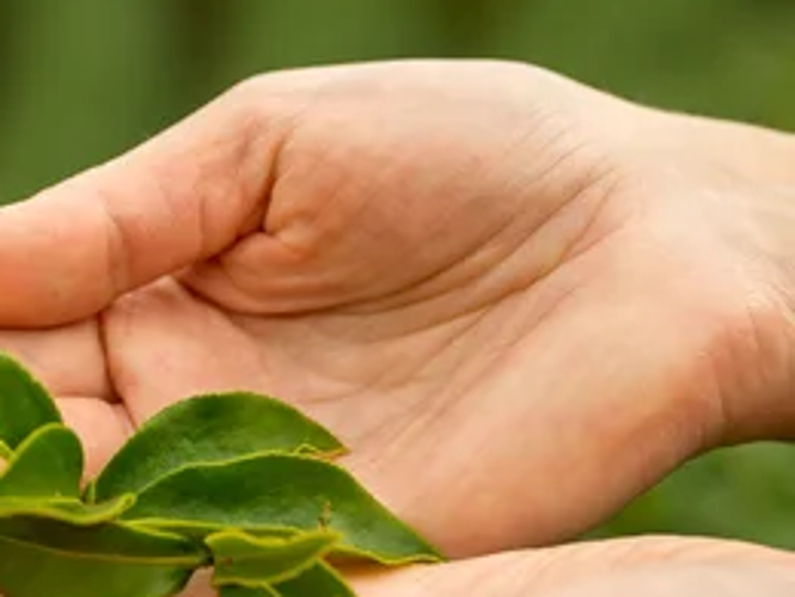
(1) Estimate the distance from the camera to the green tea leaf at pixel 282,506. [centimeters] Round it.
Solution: 50
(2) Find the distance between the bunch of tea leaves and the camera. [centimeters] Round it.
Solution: 50
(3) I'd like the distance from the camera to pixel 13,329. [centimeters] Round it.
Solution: 54
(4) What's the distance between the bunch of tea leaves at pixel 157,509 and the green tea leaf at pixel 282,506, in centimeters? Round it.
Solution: 2
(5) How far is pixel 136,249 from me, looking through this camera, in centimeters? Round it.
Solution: 54
